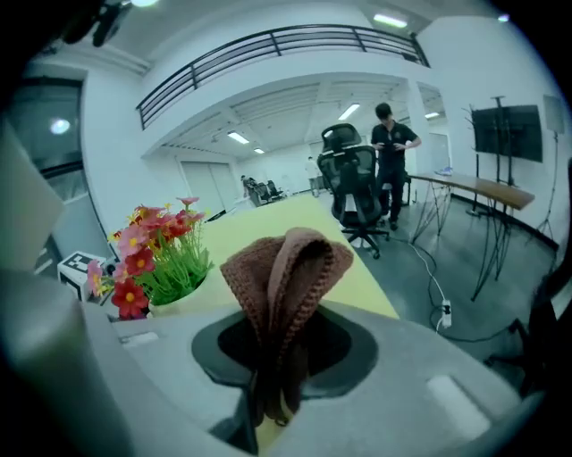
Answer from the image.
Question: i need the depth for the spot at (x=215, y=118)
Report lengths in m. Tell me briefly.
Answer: Along the camera's viewing axis, the spot at (x=215, y=118) is 2.19 m out.

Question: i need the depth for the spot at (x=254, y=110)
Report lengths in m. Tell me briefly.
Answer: Along the camera's viewing axis, the spot at (x=254, y=110) is 2.40 m out.

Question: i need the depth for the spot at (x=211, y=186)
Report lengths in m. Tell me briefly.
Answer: Along the camera's viewing axis, the spot at (x=211, y=186) is 4.45 m out.

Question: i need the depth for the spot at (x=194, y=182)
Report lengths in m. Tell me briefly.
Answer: Along the camera's viewing axis, the spot at (x=194, y=182) is 3.58 m out.

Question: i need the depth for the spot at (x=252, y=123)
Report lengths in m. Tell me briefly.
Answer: Along the camera's viewing axis, the spot at (x=252, y=123) is 3.04 m out.

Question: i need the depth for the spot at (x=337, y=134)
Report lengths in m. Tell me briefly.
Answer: Along the camera's viewing axis, the spot at (x=337, y=134) is 0.84 m out.

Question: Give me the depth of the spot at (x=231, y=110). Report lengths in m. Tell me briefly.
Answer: Relative to the camera, the spot at (x=231, y=110) sits at a depth of 2.04 m.

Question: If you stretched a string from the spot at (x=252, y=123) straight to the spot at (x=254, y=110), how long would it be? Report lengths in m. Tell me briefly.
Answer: distance from the spot at (x=252, y=123) to the spot at (x=254, y=110) is roughly 0.70 m

